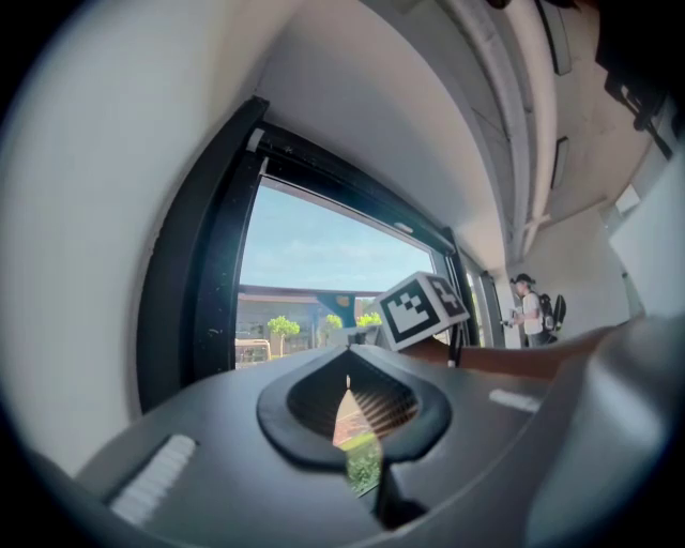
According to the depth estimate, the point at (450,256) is sixty-three centimetres from the camera.
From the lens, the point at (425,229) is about forty-six centimetres away.
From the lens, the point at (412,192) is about forty-eight centimetres away.
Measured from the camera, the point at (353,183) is twenty-eight centimetres away.
